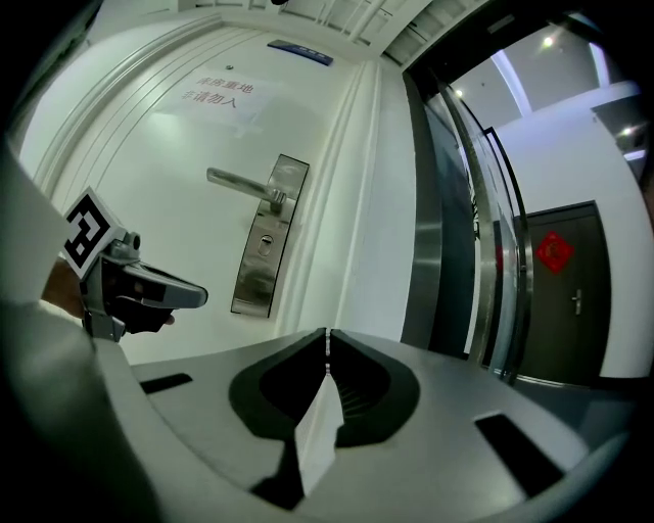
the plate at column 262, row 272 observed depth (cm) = 25.8
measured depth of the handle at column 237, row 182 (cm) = 19.6
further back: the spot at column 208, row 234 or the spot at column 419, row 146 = spot at column 419, row 146
